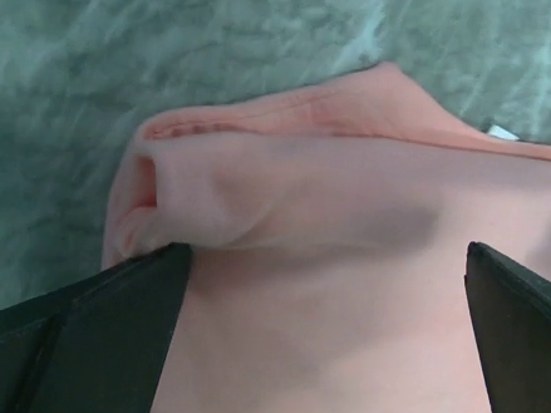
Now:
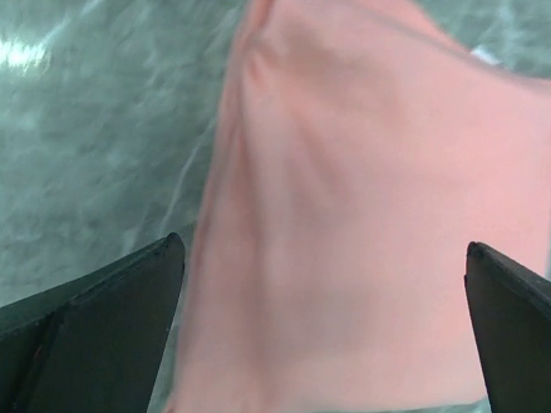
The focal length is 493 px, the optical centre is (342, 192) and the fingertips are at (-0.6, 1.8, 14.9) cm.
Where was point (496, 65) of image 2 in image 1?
[515, 141]
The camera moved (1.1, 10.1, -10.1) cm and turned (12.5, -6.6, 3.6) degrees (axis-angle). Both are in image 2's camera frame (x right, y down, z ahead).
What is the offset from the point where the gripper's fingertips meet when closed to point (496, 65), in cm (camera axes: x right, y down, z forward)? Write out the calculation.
Match in image 1: (515, 141)
Lens distortion: small
With the camera's turn undone = (515, 141) rotated by (-12.5, 6.6, -3.6) degrees = (581, 236)
Shift in y = 236 - 65 = 171 px
Pixels from centre = 236 - 192 = 44 px
Depth = (focal length * move down - pixels from centre * move ahead) / shift = (493 * 10.1 - 44 * (-10.1)) / 171 = (4979.3 - (-444.4)) / 171 = 5423.7 / 171 = 31.7 cm
Right of the camera = (x - centre x) * depth / focal length = (496 - 342) * 31.7 / 493 = 9.9 cm
Down from the camera = (y - centre y) * depth / focal length = (65 - 192) * 31.7 / 493 = -8.2 cm
Offset = (right, down, depth) - fingertips = (9.9, -8.2, 31.7) - (-0.6, 1.8, 14.9) = (10.5, -10.0, 16.8) cm
Would the fingertips close on that exact spot? no
